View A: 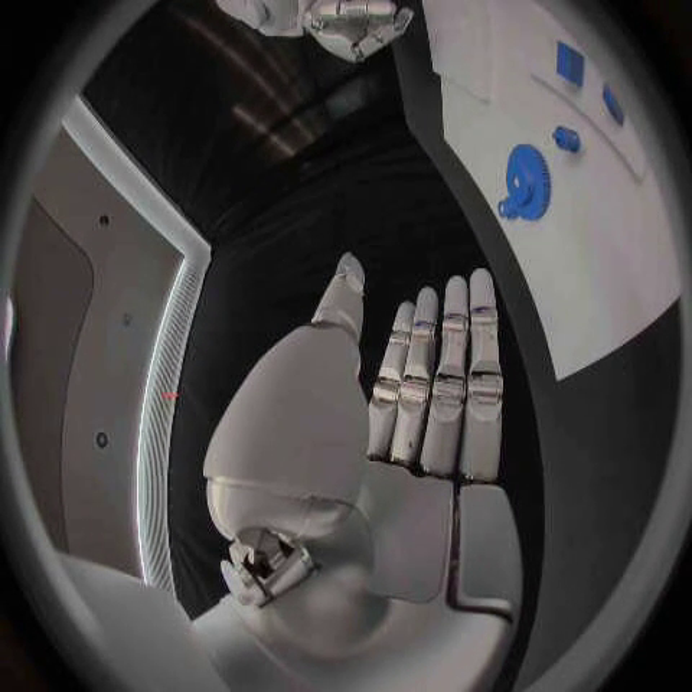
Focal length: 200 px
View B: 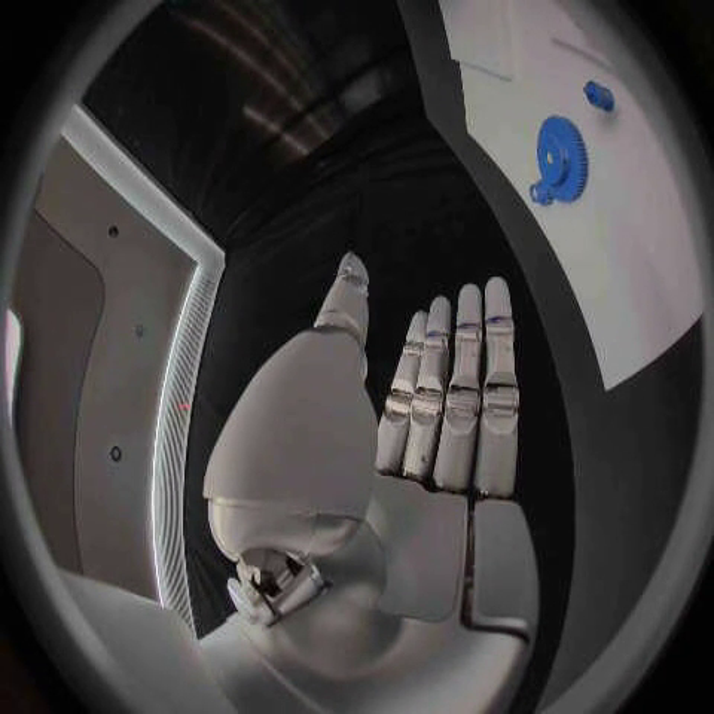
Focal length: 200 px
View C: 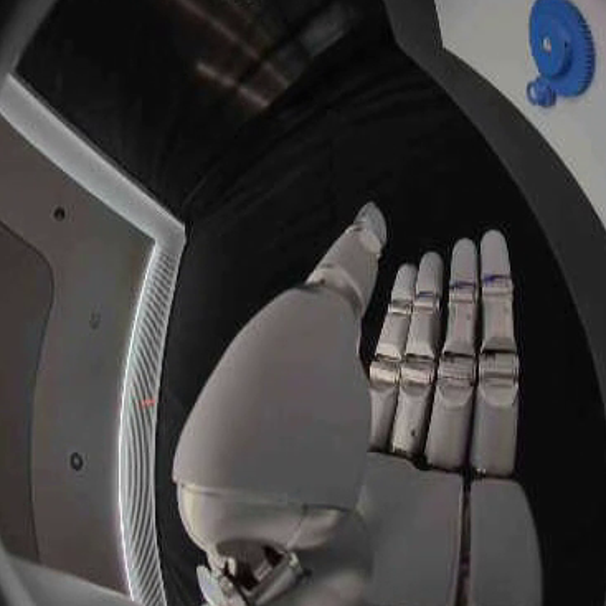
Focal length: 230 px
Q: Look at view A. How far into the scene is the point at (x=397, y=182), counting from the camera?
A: 85.6 cm
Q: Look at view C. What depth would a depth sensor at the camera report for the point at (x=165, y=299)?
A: 147.1 cm
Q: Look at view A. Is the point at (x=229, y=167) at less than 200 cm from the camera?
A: Yes
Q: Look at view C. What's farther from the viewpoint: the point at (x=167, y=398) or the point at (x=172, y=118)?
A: The point at (x=167, y=398)
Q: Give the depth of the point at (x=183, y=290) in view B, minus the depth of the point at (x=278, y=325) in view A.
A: 27.4 cm
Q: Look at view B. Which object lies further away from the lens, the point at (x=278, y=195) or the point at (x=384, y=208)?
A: The point at (x=278, y=195)
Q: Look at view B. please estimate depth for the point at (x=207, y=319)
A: 130.1 cm
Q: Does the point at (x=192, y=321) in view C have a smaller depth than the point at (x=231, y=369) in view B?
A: No
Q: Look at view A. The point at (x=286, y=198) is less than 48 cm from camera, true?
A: No
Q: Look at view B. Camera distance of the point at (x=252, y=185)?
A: 107.0 cm
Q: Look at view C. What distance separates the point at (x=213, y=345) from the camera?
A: 106.2 cm
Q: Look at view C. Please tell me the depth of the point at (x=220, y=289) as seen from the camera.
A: 114.6 cm
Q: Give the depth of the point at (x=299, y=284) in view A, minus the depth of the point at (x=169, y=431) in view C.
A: -24.5 cm
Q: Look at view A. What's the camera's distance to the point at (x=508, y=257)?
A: 20.3 cm
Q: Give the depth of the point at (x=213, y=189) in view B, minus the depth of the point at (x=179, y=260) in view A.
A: -17.3 cm
